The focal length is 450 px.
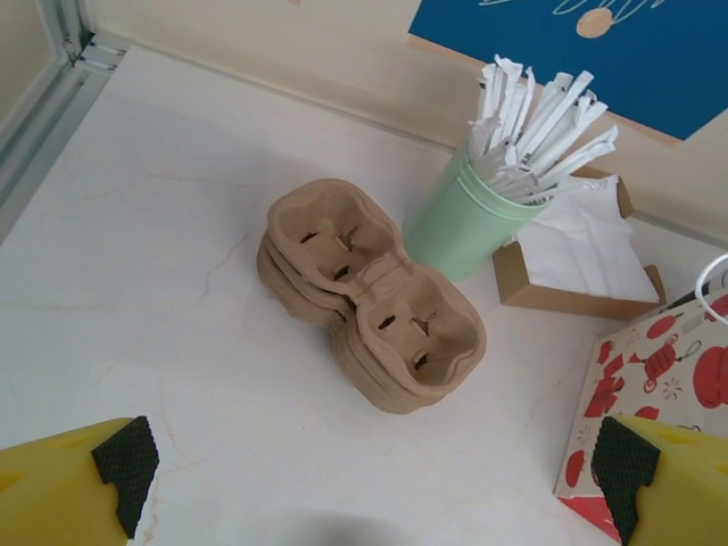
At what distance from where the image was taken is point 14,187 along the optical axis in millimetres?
439

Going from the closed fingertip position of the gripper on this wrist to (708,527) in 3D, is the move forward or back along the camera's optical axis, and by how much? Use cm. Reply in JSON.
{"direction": "back", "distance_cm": 3.0}

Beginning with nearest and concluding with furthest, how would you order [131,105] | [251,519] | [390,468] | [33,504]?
[33,504] → [251,519] → [390,468] → [131,105]

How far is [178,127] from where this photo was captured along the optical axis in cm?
51.8

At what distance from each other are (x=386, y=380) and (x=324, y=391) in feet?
0.317

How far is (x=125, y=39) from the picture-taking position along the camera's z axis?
1.862 feet

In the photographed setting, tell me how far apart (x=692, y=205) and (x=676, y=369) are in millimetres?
459

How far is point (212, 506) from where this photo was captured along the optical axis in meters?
0.359

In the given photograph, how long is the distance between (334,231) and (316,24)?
0.904ft

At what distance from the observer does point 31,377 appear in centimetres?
36.1

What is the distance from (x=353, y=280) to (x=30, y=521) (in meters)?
0.316

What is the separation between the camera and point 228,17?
534 millimetres

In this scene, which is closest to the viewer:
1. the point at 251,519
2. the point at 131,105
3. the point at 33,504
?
the point at 33,504

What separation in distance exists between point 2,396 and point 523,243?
53.1 centimetres

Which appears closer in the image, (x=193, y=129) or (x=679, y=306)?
(x=679, y=306)

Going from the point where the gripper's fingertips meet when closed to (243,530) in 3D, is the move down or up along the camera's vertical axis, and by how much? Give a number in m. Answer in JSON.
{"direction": "down", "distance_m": 0.173}

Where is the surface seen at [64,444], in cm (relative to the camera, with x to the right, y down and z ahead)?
(-5.3, 3.0, 7.9)

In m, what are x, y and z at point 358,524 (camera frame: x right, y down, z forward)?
(-0.005, 0.219, 0.386)

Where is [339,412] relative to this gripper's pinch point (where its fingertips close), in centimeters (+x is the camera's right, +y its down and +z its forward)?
(-2.5, 9.8, 33.2)

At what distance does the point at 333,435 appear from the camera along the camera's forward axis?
0.414 metres

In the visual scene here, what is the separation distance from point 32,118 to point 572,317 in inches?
26.81

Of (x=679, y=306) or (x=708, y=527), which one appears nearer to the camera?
(x=708, y=527)

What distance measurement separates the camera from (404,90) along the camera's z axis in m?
0.597

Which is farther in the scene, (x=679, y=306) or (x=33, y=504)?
(x=679, y=306)

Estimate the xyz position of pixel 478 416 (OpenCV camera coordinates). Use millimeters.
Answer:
(119, 152, 468)

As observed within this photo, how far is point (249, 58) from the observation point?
0.579m

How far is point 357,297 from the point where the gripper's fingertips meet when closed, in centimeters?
27.3
